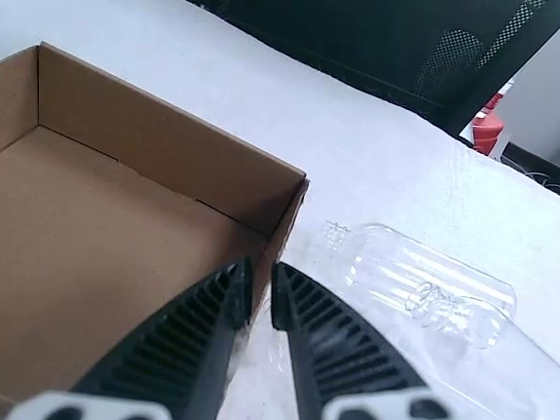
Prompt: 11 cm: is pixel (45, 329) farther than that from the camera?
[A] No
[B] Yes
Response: [B] Yes

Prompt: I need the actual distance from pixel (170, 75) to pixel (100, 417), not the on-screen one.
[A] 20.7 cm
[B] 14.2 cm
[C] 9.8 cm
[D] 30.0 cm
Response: [D] 30.0 cm

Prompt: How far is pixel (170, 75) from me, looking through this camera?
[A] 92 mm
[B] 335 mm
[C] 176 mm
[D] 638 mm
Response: [B] 335 mm

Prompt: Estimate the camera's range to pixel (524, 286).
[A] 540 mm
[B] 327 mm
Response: [B] 327 mm

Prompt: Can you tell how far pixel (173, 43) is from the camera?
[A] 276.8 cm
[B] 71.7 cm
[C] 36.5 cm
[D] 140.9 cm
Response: [C] 36.5 cm

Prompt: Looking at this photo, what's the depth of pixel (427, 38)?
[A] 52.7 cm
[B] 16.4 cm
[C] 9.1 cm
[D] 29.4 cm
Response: [A] 52.7 cm

